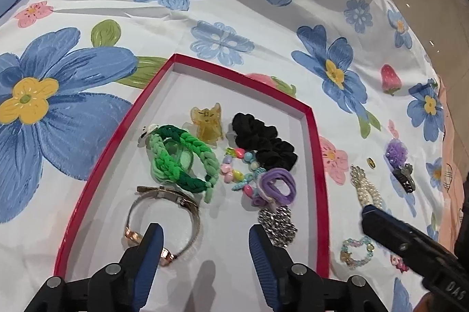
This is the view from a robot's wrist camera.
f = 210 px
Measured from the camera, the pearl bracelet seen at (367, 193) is 10.7 inches away.
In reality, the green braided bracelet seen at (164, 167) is 1.7 inches wide.
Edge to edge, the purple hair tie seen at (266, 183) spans 1.2 inches.
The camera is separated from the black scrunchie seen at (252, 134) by 8.6 inches.
